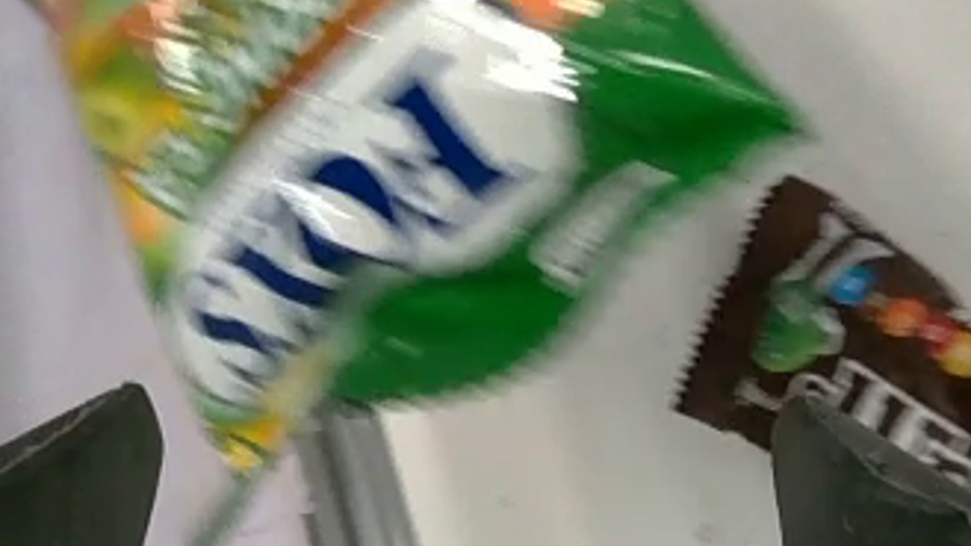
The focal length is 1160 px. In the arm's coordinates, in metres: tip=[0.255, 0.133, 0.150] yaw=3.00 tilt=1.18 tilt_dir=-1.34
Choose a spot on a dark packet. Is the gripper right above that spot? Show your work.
Dark packet: at (827, 314)
Going straight down, the gripper lands at: (904, 446)
Offset right in the image ~ -0.008 m
Offset up in the image ~ 0.028 m
Image right, in the arm's axes = (cos(yaw), sin(yaw)) = (cos(3.00), sin(3.00)) = (-0.990, 0.141)
Image up, in the arm's axes = (-sin(yaw), cos(yaw)) = (-0.141, -0.990)
Move = offset right * image right + offset up * image up = -0.008 * (-0.990, 0.141) + 0.028 * (-0.141, -0.990) = (0.004, -0.029) m
New position = tip + move = (0.255, 0.133) + (0.004, -0.029) = (0.259, 0.104) m
Length of the move = sqrt(0.004**2 + (-0.029)**2) = 0.029 m
Lined up (within 0.02 m)? 0.029 >= 0.02, so no
